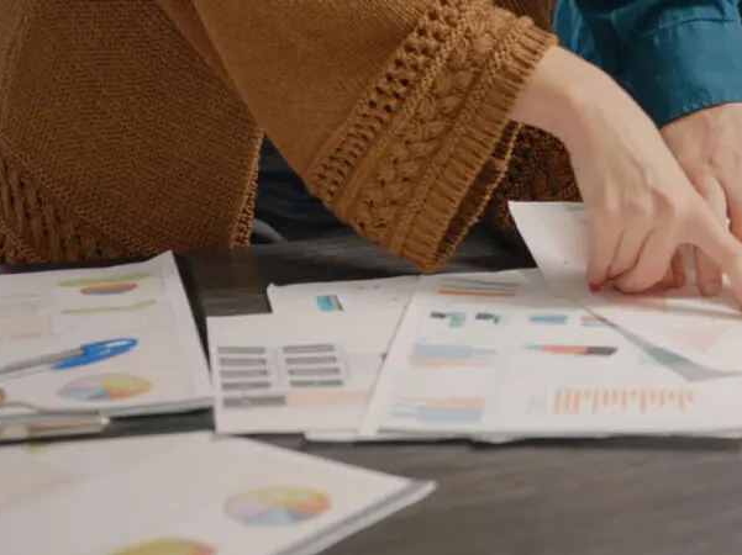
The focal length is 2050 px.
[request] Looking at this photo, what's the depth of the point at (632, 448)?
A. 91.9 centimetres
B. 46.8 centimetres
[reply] A.
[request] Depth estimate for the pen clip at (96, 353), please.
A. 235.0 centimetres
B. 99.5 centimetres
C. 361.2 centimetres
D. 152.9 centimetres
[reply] B.
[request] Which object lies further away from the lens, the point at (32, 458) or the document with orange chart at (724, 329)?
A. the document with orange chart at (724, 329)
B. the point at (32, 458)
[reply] A.
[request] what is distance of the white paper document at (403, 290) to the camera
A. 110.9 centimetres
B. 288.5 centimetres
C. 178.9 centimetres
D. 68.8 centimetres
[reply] A.
